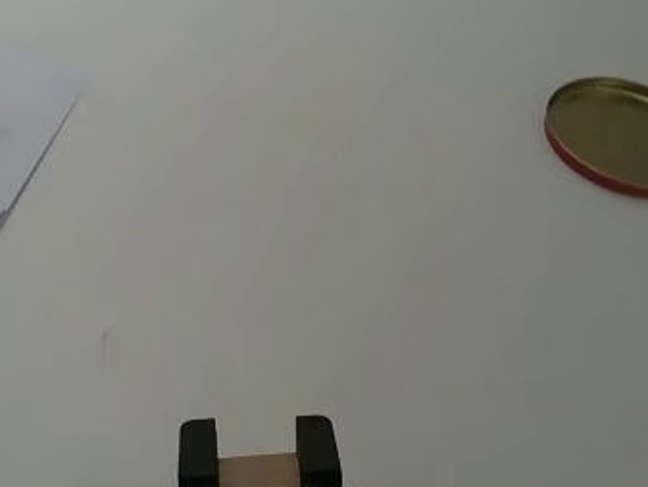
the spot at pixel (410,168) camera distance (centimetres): 30.7
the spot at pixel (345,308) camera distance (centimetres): 25.8
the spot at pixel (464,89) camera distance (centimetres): 34.4
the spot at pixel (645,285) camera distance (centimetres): 28.6
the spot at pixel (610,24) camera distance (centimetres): 39.4
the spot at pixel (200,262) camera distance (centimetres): 26.1
